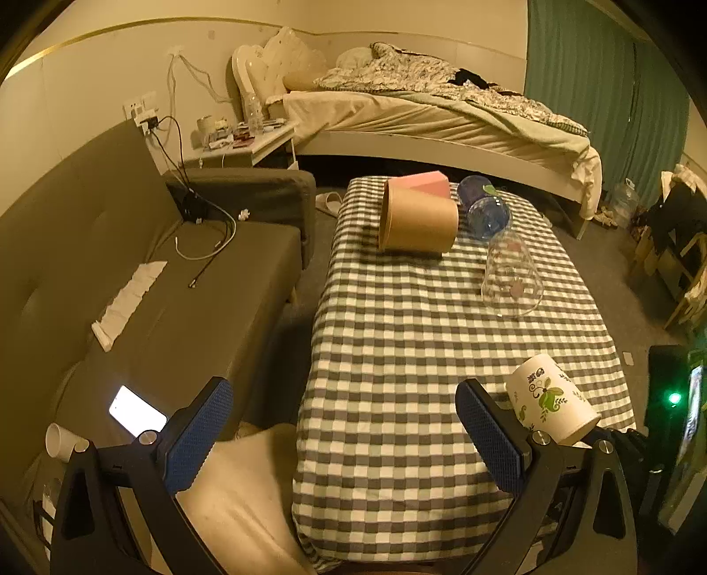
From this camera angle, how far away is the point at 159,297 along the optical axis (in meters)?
0.592

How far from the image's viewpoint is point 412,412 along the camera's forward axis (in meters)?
0.215

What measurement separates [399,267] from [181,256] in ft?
2.179

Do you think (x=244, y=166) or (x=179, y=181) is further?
(x=244, y=166)

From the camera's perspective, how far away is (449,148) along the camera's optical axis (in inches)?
45.02

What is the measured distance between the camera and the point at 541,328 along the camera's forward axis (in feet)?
0.859

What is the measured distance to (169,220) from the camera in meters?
0.770

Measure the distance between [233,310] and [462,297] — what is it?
469 millimetres

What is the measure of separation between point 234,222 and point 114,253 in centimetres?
40.1

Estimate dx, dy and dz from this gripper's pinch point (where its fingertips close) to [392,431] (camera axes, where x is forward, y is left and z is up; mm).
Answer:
(74, -40, -71)

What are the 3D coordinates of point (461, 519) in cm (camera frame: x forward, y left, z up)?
(14.8, -9.3, -17.0)

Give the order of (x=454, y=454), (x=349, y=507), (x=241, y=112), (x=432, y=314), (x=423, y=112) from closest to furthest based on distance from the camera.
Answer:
(x=349, y=507) < (x=454, y=454) < (x=432, y=314) < (x=423, y=112) < (x=241, y=112)

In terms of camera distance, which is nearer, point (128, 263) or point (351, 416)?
point (351, 416)

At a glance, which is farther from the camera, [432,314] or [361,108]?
[361,108]

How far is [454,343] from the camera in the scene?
258mm

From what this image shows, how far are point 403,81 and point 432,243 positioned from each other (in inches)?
53.39

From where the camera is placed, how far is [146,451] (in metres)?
0.056

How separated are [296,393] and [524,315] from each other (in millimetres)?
652

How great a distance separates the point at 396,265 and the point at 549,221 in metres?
1.684

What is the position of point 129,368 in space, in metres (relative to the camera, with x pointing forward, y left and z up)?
(0.456, 0.477, -0.145)

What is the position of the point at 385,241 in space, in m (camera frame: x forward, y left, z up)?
(0.313, -0.050, 0.073)

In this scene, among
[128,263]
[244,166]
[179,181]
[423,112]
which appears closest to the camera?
[128,263]

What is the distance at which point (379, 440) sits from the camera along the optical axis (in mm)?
201

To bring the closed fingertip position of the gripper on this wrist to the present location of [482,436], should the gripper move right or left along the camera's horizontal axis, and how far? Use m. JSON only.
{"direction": "right", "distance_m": 0.051}

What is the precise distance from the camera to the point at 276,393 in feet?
2.475

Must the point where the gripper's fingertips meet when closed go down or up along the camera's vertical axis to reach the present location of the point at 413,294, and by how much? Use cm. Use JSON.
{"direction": "up", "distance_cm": 4.5}

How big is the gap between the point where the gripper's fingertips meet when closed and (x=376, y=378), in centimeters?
11.7
